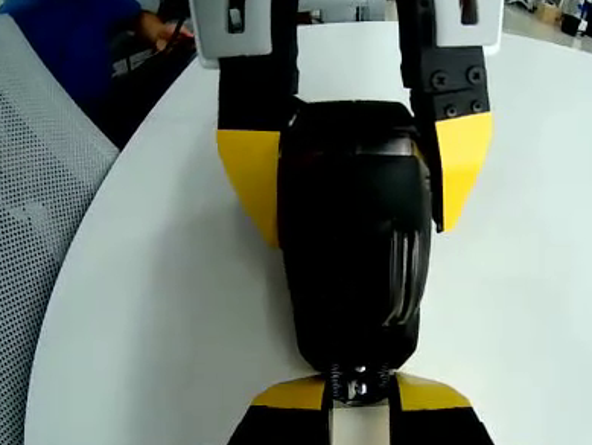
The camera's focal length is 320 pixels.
the spot at (268, 221) distance from viewpoint:
11.5 cm.
Euclidean distance the spot at (527, 290) to the spot at (187, 157):
24.4 cm.
distance between the spot at (478, 404) and the spot at (571, 331):
6.4 cm.
range offset the spot at (527, 290) behind the spot at (471, 131):
3.9 cm.
the spot at (464, 378) z-depth:
11.3 cm.
